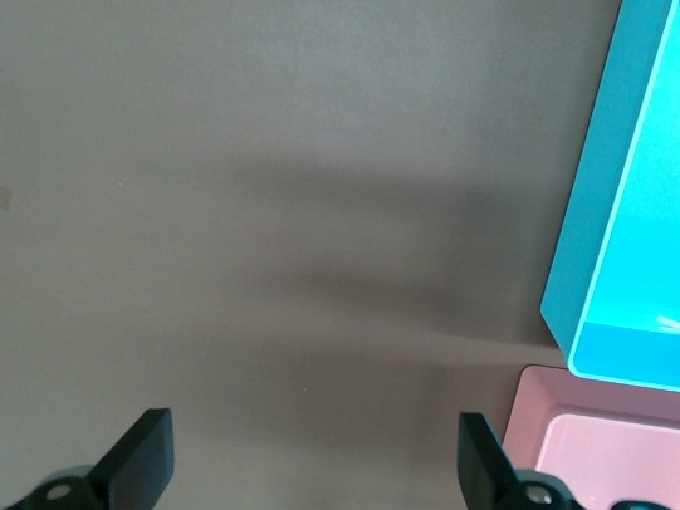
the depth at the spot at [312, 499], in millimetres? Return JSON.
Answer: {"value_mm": 567}
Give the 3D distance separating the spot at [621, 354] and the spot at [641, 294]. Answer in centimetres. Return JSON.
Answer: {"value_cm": 8}
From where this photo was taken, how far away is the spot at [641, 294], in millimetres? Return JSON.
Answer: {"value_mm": 472}
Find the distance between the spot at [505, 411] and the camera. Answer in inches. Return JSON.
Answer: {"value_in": 20}
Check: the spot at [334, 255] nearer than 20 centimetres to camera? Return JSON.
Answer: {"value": false}
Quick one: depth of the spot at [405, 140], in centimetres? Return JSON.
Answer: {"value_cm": 44}
